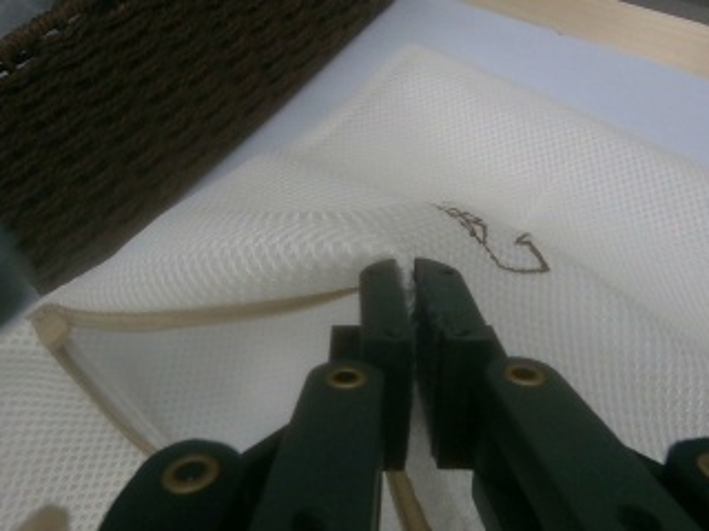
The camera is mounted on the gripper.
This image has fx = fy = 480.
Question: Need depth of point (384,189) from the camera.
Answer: 283 mm

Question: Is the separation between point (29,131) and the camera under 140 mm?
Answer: Nope

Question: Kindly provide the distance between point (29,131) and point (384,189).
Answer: 175 mm

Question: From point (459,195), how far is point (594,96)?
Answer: 117 mm

